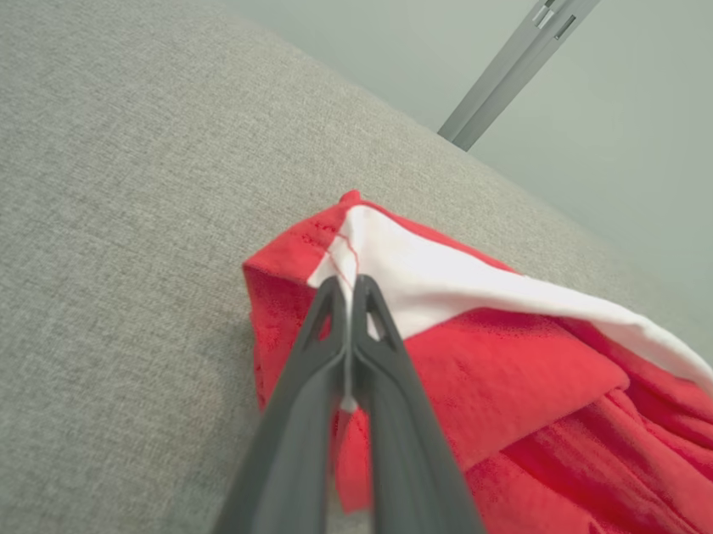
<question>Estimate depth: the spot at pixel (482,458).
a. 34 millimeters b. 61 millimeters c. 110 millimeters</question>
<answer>c</answer>
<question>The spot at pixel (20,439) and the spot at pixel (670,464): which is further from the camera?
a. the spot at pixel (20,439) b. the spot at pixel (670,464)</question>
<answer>b</answer>
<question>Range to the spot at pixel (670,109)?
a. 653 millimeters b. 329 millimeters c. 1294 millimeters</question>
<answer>a</answer>
